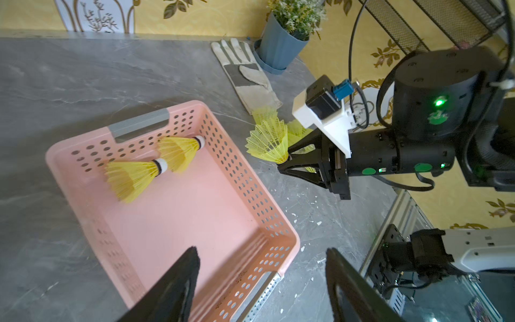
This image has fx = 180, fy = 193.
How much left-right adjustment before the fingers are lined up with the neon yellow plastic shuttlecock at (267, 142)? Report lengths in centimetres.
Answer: 1.3 cm to the right.
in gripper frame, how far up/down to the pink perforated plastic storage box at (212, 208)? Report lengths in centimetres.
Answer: 14.4 cm down.
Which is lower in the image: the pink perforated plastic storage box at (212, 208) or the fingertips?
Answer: The fingertips.
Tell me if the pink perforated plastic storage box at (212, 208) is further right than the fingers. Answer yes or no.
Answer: No.
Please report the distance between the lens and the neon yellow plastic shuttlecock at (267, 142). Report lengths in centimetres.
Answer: 26.7 cm.
